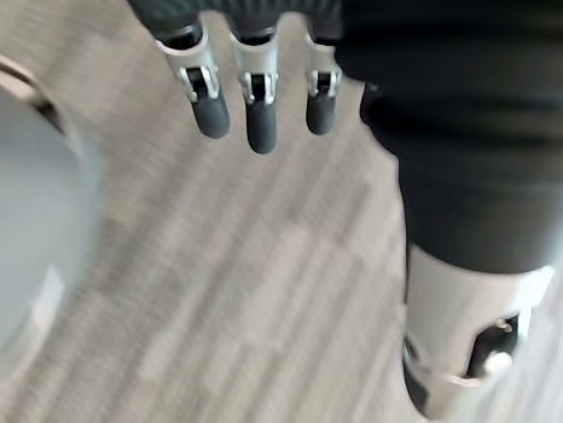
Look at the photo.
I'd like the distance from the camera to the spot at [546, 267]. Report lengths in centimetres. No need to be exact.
Approx. 7 centimetres
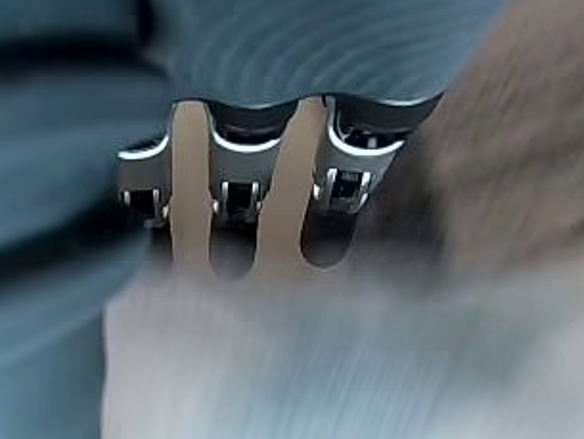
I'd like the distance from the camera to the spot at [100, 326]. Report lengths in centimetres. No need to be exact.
Approx. 7 centimetres
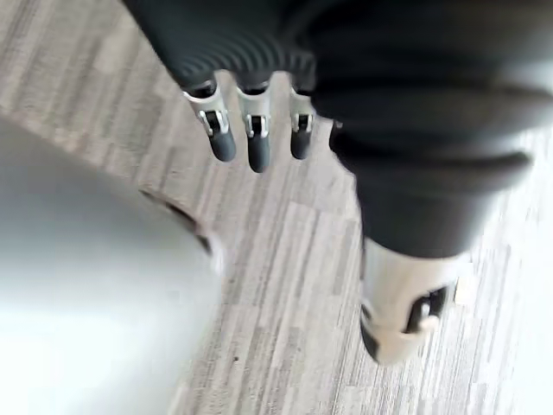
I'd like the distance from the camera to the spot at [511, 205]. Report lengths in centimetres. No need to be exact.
Approx. 117 centimetres
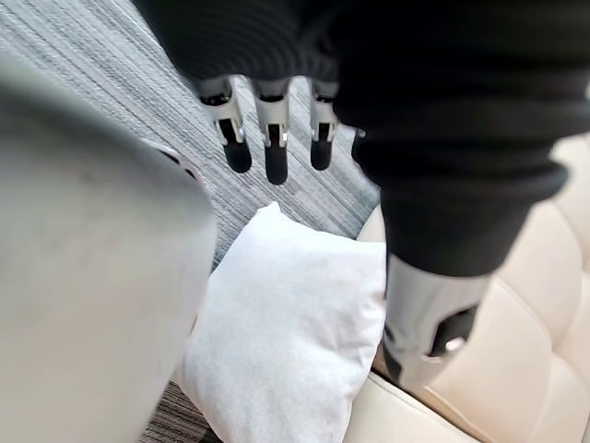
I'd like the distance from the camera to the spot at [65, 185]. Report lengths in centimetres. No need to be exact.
Approx. 11 centimetres
